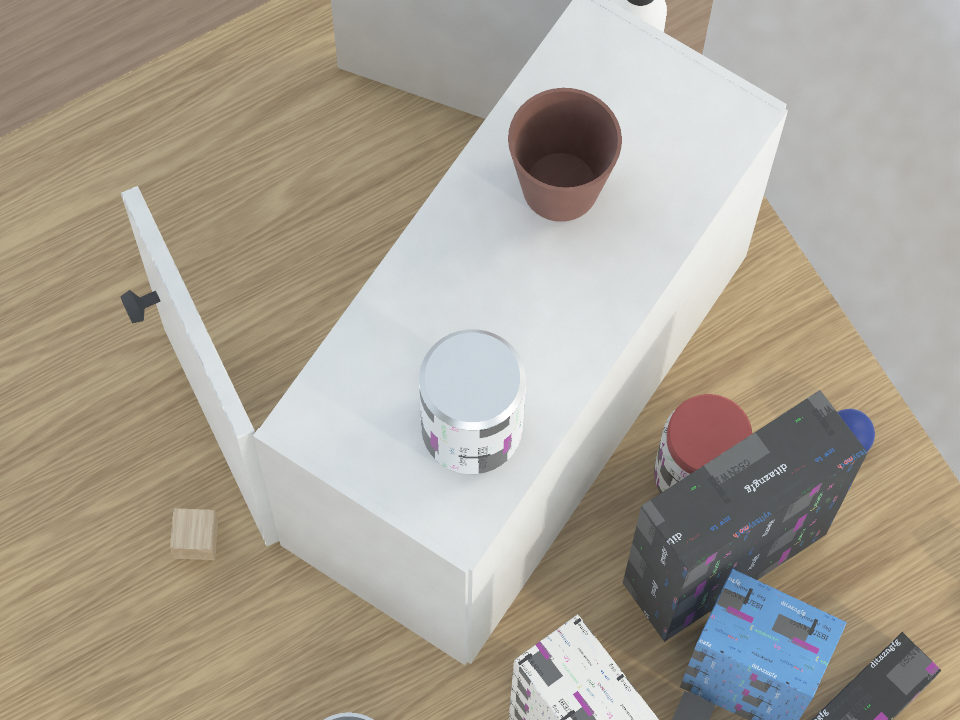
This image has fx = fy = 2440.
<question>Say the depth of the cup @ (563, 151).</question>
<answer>It's 1.85 m away.</answer>
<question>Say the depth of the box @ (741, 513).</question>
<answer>It's 1.83 m away.</answer>
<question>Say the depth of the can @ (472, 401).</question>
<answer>It's 1.67 m away.</answer>
